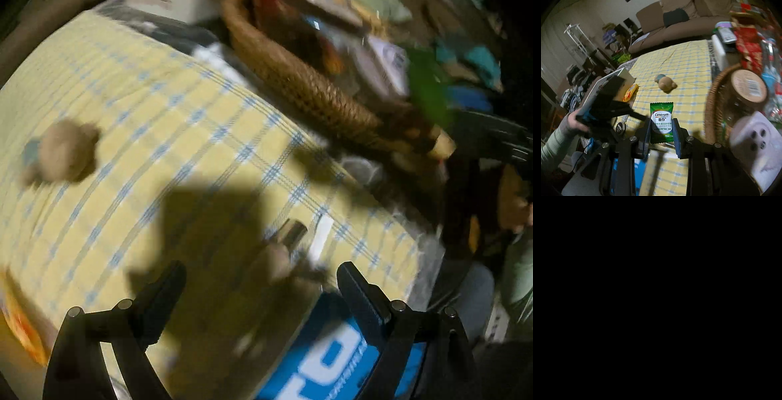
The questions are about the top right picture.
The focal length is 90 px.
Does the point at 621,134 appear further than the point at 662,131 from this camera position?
Yes

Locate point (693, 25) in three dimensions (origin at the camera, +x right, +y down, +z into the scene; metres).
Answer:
(0.367, -0.807, 0.762)

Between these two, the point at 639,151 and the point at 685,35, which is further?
the point at 685,35

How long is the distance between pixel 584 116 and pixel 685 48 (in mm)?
537

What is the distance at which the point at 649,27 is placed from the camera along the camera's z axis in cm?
130.4

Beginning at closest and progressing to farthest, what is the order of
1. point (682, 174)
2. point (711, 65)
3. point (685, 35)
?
point (682, 174) → point (711, 65) → point (685, 35)

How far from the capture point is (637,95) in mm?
415

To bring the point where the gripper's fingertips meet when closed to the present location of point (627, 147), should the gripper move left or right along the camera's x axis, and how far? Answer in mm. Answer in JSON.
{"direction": "left", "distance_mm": 27}

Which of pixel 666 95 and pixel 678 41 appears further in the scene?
pixel 678 41

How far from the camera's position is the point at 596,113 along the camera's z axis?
0.14 meters

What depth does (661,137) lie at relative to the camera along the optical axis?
10.9cm

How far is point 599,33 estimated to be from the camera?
1.38m

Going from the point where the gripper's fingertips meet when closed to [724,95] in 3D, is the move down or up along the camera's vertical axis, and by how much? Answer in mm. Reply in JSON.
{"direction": "up", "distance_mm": 42}

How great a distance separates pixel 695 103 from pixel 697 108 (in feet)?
0.06

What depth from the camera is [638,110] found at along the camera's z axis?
35.5cm

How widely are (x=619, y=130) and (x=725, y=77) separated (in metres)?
0.39

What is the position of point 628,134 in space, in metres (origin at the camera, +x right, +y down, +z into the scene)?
(-0.114, 0.132, 0.301)

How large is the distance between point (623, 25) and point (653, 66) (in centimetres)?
188.0

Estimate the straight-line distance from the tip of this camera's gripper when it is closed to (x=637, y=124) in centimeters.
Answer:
21.0

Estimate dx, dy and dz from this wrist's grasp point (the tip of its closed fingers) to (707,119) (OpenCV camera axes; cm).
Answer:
(8.6, 0.6, 2.6)

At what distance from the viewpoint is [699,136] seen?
0.20 metres

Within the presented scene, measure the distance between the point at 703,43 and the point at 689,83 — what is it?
311 millimetres

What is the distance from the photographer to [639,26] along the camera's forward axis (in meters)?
1.51

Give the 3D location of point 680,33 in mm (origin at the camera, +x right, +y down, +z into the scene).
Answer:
(223, -710, 846)

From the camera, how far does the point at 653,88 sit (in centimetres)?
39.1

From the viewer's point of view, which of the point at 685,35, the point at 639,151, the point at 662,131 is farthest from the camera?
the point at 685,35

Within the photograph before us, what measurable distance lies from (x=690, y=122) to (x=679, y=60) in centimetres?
30.4
